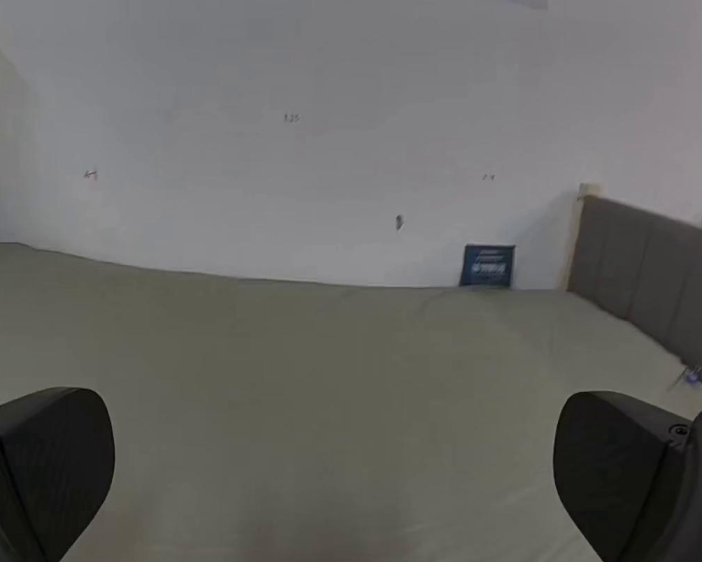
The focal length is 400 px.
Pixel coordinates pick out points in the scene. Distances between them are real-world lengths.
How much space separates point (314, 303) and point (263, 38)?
0.747 m

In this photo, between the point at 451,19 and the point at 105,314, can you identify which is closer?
the point at 105,314

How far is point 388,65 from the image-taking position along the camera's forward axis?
39.43 inches

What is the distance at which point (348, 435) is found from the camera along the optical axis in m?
0.571

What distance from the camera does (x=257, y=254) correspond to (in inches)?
45.92

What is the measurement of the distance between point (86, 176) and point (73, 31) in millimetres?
480

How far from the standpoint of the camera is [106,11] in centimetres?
86.1

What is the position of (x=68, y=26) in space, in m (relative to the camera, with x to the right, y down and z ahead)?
(-0.912, -0.758, 0.861)

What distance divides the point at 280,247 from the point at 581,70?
1136 mm

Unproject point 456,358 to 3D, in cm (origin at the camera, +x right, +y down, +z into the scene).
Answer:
(21.3, 16.3, 79.6)

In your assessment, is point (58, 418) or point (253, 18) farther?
point (253, 18)

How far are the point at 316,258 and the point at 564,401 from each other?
78.4 centimetres

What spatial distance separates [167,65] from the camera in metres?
0.948

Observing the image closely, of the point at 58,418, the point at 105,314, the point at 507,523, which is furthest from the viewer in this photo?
the point at 105,314

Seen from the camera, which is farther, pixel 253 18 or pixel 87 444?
pixel 253 18

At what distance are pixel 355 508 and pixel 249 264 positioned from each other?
0.858m

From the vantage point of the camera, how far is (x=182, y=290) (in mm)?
994

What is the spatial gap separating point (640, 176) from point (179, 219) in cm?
159.5

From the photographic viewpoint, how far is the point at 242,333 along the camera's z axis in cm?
82.6

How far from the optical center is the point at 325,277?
121.0 centimetres

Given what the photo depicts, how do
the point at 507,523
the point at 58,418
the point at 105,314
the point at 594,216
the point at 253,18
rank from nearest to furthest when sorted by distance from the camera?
the point at 58,418, the point at 507,523, the point at 105,314, the point at 253,18, the point at 594,216

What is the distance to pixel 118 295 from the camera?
0.897 m

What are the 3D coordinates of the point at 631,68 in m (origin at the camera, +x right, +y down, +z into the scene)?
(1.017, -0.691, 1.039)
